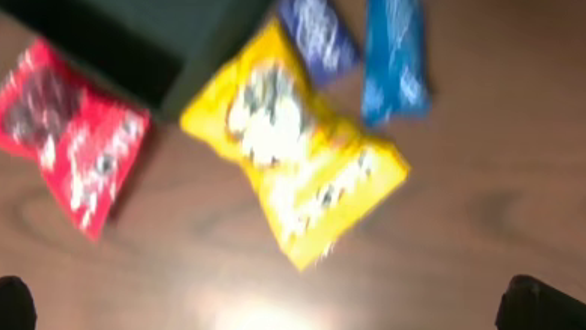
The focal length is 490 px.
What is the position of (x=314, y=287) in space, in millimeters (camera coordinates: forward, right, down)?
(408, 16, 99)

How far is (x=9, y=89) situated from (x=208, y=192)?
0.210 meters

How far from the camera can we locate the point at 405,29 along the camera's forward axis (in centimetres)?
36.4

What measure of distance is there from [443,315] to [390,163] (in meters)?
0.124

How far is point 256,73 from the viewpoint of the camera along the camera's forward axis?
0.390m

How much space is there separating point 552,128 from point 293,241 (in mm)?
216

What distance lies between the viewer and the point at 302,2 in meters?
0.392

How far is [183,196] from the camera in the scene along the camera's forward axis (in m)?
0.428

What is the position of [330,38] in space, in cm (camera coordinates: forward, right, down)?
(38.8, 3.0, -10.1)

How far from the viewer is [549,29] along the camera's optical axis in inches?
15.15

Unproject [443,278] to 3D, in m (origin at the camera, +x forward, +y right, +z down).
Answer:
(0.393, 0.116, 0.087)

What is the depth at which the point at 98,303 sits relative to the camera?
43.8 centimetres

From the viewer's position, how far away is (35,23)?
0.405 meters

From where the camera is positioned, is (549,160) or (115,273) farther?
(115,273)

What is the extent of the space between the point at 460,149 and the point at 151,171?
262mm

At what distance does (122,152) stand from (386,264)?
0.777ft

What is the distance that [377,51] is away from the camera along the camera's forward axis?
374 millimetres

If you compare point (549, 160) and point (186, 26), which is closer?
point (549, 160)

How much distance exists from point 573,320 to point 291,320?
1.151ft

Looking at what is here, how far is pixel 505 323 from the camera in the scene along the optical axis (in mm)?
99

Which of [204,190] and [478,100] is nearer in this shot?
[478,100]
